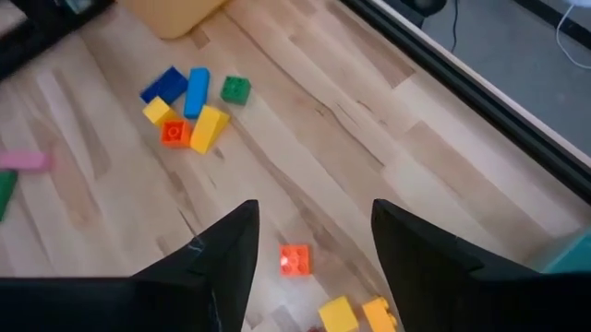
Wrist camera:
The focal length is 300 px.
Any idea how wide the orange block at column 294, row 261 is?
approx. 3.2 centimetres

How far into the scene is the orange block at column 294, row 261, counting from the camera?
approx. 32.3 centimetres

